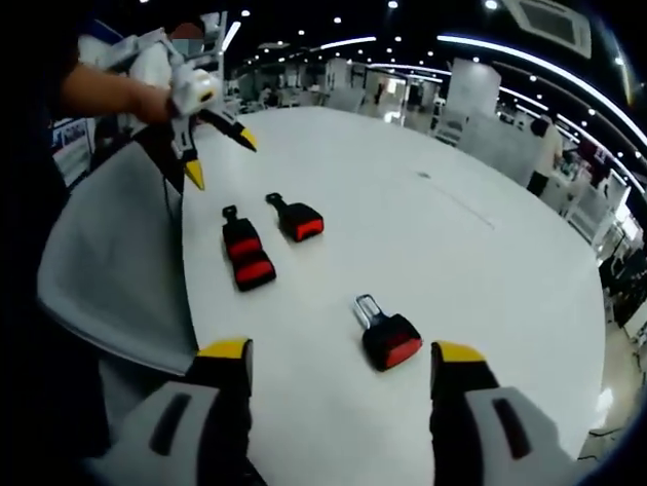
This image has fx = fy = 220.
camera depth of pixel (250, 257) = 10.3 in
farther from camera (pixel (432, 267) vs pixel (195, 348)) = pixel (432, 267)
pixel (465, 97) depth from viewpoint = 118.1 in
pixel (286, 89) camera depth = 174.2 in
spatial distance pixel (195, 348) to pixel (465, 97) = 205.4 in
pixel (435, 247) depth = 12.9 in
